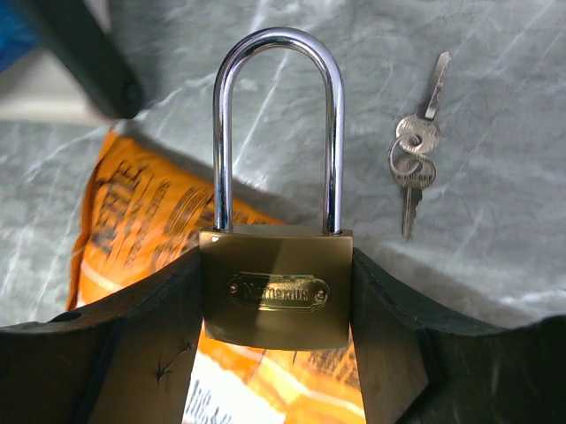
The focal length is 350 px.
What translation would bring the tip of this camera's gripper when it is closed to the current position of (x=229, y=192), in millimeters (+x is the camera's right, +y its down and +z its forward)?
(-17, -25, -20)

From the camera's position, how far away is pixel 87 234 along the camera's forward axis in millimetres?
192

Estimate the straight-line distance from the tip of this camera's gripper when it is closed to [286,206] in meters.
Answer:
0.05

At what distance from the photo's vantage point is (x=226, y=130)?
0.13 meters

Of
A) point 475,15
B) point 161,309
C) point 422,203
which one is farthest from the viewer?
point 422,203

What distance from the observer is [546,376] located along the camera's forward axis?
0.04 m

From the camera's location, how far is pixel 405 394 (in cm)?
7.1

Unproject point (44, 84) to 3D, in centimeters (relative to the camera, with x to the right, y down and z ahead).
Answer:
(-11.7, -6.0, 16.5)

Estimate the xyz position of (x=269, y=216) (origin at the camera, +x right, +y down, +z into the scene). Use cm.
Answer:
(-1.1, 0.4, 18.7)

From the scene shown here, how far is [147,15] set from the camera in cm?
17.2

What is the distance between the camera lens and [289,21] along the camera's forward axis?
15.9 cm

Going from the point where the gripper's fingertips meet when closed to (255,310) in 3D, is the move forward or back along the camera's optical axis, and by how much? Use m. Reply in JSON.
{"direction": "back", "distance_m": 0.023}

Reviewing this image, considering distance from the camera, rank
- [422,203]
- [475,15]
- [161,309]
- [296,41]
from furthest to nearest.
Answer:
[422,203] > [475,15] > [296,41] > [161,309]

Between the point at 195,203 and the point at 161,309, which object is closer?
the point at 161,309

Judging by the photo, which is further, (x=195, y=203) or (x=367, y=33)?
(x=195, y=203)

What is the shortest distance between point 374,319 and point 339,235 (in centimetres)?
3.4

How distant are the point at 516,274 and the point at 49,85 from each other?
24.9 centimetres

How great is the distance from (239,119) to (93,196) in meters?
0.09

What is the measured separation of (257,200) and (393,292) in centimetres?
11.5

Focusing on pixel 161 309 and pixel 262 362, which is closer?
pixel 161 309

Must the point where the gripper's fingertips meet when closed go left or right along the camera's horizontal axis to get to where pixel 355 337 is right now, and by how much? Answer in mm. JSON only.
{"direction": "right", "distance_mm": 29}

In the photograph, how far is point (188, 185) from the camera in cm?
18.4

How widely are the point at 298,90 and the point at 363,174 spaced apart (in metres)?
0.05

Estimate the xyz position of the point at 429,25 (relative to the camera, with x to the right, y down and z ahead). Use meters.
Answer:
(0.060, -0.080, 0.148)

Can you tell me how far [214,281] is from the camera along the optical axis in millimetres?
127

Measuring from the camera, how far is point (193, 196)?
182mm

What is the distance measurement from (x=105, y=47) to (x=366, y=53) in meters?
0.12
